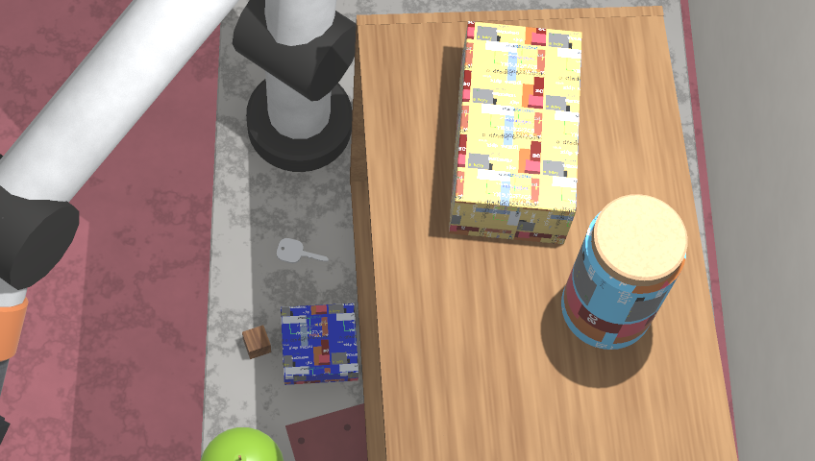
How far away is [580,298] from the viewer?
3.713 feet

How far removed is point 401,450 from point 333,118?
1.774ft

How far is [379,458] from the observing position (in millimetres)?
1464

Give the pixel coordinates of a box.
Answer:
[319,344]

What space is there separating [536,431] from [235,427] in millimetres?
380

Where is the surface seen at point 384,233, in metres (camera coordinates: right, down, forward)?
(-0.019, 0.003, 1.220)

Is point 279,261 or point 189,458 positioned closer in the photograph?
point 279,261

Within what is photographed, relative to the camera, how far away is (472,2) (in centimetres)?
170.5

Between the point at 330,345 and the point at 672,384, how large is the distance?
428 millimetres

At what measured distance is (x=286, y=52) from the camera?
141.7 centimetres

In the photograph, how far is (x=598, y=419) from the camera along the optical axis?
3.819 ft

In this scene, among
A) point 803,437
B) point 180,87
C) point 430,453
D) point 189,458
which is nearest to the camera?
point 430,453

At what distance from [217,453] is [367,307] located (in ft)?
0.77

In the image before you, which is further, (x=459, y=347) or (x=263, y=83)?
(x=263, y=83)

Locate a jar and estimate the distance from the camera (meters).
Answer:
(624, 271), 1.058 meters

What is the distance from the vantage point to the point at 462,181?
1172 millimetres

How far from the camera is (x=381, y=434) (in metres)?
1.47

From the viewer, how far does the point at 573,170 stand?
1.18 m

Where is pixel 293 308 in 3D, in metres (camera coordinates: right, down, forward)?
(-0.117, 0.080, 1.506)
